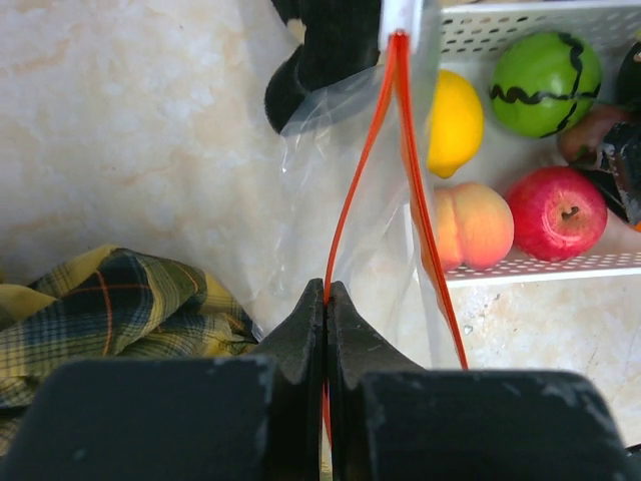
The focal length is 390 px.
<question>Estimate depth: pixel (84, 190). I need it in centimeters.</question>
<answer>36.0</answer>
<question>Guess how far pixel (156, 398) is from the lens. I need it in centimeters.</question>
<answer>3.2</answer>
<question>What's the range from the camera to pixel (446, 169) in centimeters?</question>
<answer>33.2</answer>
<question>Roughly how far is pixel (263, 64) from pixel (156, 398) in the actual scene in centimeters?</question>
<answer>37.8</answer>
